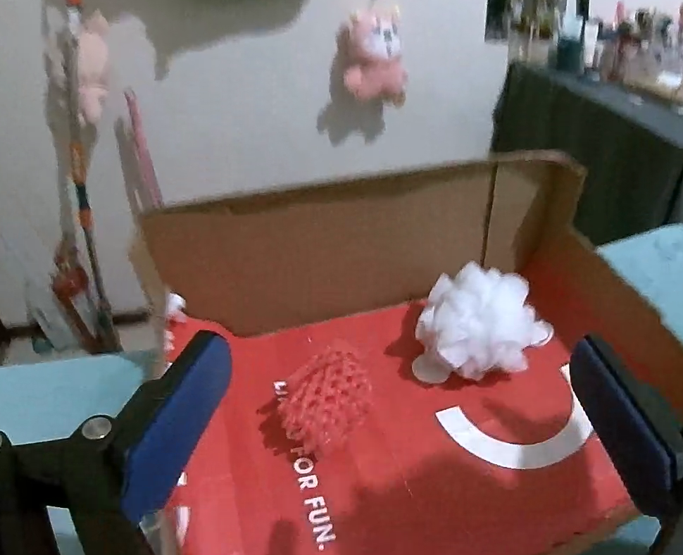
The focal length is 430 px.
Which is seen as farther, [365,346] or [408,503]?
[365,346]

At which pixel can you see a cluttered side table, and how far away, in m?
(647, 132), 0.676 m

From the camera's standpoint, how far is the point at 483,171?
32.9 centimetres

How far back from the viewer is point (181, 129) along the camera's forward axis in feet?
3.35

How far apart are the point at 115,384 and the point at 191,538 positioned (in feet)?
0.58

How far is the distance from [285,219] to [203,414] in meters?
0.23

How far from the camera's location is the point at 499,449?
0.28m

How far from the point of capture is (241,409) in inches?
12.42

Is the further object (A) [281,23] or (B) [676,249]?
(A) [281,23]

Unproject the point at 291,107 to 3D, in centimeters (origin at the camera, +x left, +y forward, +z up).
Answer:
(13.8, 105.6, 43.2)

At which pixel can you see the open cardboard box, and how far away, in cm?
[331,224], 32.8 cm

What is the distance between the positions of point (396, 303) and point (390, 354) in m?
0.06

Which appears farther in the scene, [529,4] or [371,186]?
[529,4]

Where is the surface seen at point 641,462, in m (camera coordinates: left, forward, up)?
(-0.058, 0.067, -0.040)

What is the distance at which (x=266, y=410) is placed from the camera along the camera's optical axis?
319 millimetres

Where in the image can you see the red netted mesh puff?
[328,392]

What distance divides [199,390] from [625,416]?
0.317 feet

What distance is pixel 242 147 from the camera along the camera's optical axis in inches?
43.04

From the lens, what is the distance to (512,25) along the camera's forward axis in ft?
3.32

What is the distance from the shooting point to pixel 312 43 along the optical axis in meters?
0.96
